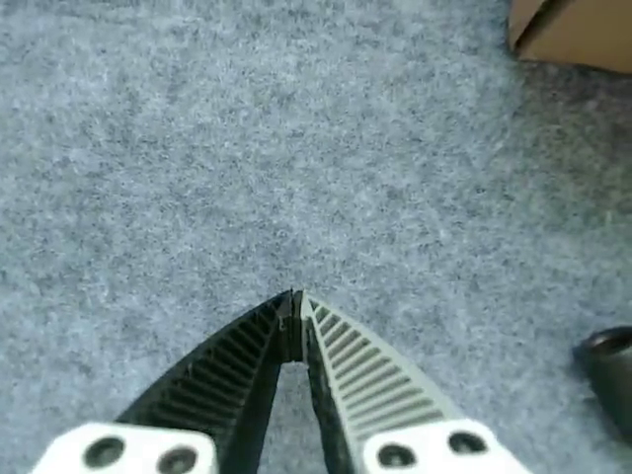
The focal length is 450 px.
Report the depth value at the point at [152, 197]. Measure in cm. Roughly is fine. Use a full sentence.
From where the picture was taken, the point at [152, 197] is about 13 centimetres away.
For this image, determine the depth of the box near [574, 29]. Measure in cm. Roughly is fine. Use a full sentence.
The box near [574, 29] appears at a camera distance of 10 centimetres.
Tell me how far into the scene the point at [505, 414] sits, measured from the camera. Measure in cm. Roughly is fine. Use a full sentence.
Seen from the camera, the point at [505, 414] lies at a depth of 12 centimetres.
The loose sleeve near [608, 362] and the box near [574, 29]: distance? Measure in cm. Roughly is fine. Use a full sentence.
Taking depth into account, the loose sleeve near [608, 362] and the box near [574, 29] are 8 centimetres apart.
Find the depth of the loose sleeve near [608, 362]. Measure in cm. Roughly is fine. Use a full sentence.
The image puts the loose sleeve near [608, 362] at a depth of 11 centimetres.
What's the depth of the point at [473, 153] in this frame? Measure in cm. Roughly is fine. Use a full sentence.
The range from the camera to the point at [473, 153] is 13 centimetres.
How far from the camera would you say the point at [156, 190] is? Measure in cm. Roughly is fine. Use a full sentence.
The point at [156, 190] is at a depth of 13 centimetres.
